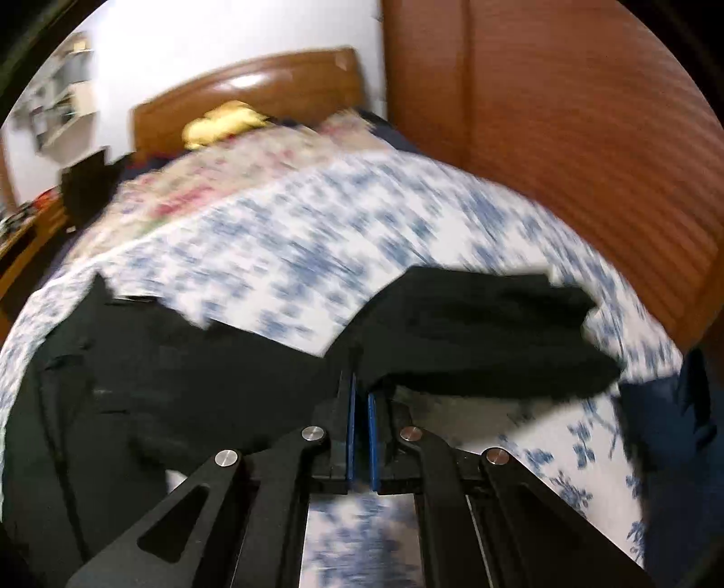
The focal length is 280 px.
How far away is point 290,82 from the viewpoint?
110.8 cm

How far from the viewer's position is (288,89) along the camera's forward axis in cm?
112.7

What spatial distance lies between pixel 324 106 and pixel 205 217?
1221 millimetres

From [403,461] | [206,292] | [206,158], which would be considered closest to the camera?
[403,461]

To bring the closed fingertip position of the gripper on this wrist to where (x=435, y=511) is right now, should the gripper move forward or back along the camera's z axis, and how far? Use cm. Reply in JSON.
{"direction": "back", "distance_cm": 7.9}

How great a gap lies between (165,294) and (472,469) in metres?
0.366

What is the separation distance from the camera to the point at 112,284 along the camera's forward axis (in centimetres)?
34.7

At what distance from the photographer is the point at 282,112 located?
1185 millimetres

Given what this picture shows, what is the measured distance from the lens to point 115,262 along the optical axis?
0.403 meters

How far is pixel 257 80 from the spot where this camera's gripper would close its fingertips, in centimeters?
166.3

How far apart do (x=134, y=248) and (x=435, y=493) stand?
60.6cm

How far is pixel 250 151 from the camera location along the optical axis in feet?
2.804

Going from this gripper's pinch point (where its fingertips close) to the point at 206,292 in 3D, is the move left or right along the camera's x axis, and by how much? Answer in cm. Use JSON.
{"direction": "left", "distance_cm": 16.7}

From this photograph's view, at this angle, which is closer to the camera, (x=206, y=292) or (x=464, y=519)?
(x=464, y=519)

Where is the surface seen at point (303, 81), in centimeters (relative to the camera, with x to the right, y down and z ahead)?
(-28.6, -122.6, 111.5)

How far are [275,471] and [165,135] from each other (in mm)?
1791

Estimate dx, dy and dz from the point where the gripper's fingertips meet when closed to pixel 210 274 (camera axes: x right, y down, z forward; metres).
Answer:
(-0.174, -0.086, 0.177)

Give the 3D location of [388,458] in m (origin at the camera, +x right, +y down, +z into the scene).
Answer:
(0.008, 0.038, 0.071)

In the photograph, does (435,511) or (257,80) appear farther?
(257,80)

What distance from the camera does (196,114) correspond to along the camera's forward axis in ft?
3.536

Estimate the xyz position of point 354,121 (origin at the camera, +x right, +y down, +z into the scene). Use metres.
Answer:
(-0.016, -0.810, 1.008)

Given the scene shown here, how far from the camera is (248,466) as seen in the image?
0.214 ft

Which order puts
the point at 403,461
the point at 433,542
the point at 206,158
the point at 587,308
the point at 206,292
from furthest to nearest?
the point at 206,158
the point at 206,292
the point at 587,308
the point at 403,461
the point at 433,542

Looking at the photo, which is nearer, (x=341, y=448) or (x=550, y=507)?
(x=550, y=507)

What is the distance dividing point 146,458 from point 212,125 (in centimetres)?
147.8

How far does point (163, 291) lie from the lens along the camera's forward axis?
30.8cm

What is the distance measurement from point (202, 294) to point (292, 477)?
28.1 cm
